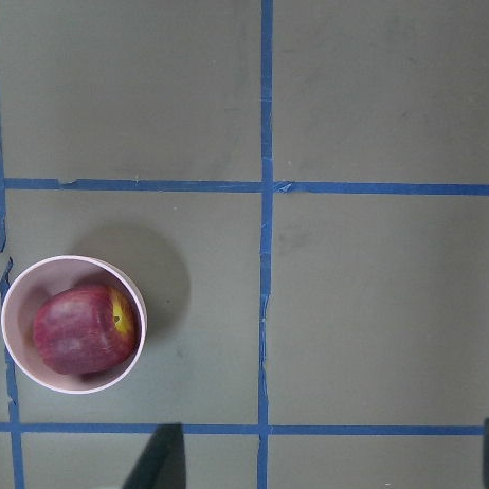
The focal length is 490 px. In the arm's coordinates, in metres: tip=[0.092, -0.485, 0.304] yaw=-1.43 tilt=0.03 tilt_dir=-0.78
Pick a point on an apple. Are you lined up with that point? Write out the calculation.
Apple: pixel (77, 327)
Spot straight below the gripper: (302, 290)
Offset right in the picture: about -0.181 m
Offset up in the picture: about -0.016 m
Picture right, in the arm's axes = (cos(yaw), sin(yaw)) = (cos(-1.43), sin(-1.43)) = (0.140, -0.990)
Picture up, in the arm's axes = (-sin(yaw), cos(yaw)) = (0.990, 0.140)
Move = offset right * picture right + offset up * picture up = -0.181 * (0.140, -0.990) + (-0.016) * (0.990, 0.140) = (-0.041, 0.177) m
New position = tip + move = (0.092, -0.485) + (-0.041, 0.177) = (0.051, -0.308) m
Length of the move = sqrt((-0.041)^2 + 0.177^2) = 0.182 m
Lined up (within 0.02 m)? 0.182 >= 0.02, so no
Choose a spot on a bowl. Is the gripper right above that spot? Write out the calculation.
Bowl: pixel (18, 361)
Spot straight below the gripper: (302, 290)
Offset right in the picture: about -0.240 m
Offset up in the picture: about -0.048 m
Picture right, in the arm's axes = (cos(yaw), sin(yaw)) = (cos(-1.43), sin(-1.43)) = (0.140, -0.990)
Picture up, in the arm's axes = (-sin(yaw), cos(yaw)) = (0.990, 0.140)
Move = offset right * picture right + offset up * picture up = -0.240 * (0.140, -0.990) + (-0.048) * (0.990, 0.140) = (-0.081, 0.231) m
New position = tip + move = (0.092, -0.485) + (-0.081, 0.231) = (0.011, -0.254) m
Length of the move = sqrt((-0.081)^2 + 0.231^2) = 0.245 m
Lined up (within 0.02 m)? 0.245 >= 0.02, so no
